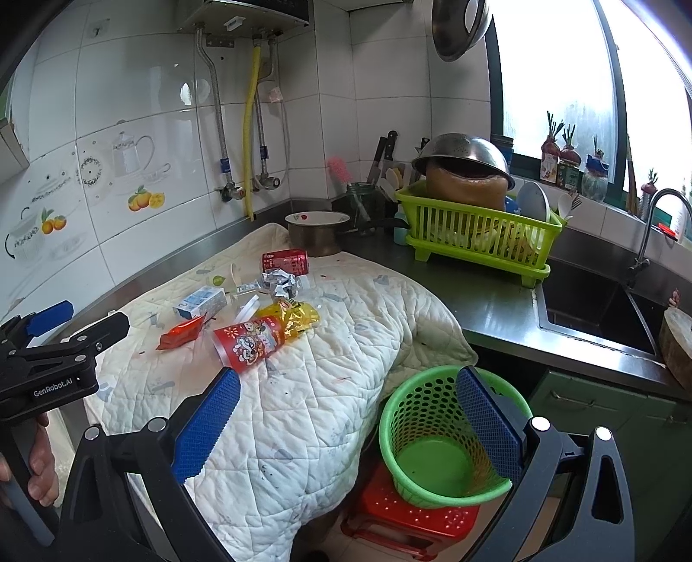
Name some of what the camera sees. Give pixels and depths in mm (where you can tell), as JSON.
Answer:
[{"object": "empty green perforated basket", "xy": [433, 458], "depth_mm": 523}, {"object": "cup", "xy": [249, 344], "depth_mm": 369}, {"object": "small pot", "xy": [318, 236], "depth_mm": 692}, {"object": "green dish rack", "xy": [476, 234], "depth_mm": 568}, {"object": "red stool", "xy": [402, 519], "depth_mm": 407}, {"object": "sink", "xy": [606, 307]}]

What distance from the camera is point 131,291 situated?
18.30 inches

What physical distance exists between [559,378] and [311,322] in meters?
0.507

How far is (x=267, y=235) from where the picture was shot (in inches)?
31.43

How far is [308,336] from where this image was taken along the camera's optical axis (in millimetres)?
461

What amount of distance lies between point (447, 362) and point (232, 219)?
68.6 cm

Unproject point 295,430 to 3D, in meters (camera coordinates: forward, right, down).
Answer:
(0.306, -0.064, 0.175)

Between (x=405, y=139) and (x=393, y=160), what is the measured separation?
3.64 inches

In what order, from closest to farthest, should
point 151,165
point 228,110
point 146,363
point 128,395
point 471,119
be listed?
point 128,395, point 146,363, point 151,165, point 228,110, point 471,119

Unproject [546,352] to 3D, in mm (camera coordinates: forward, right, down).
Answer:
(385, 378, 109)

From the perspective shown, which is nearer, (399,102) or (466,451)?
(466,451)

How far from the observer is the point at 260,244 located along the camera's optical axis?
77.5cm

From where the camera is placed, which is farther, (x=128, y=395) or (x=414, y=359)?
(x=414, y=359)

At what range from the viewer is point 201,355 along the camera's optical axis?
0.425 meters

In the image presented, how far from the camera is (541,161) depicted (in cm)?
63.4

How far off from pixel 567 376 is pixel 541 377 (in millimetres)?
63

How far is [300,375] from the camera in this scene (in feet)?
1.266

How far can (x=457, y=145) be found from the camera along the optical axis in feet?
1.670
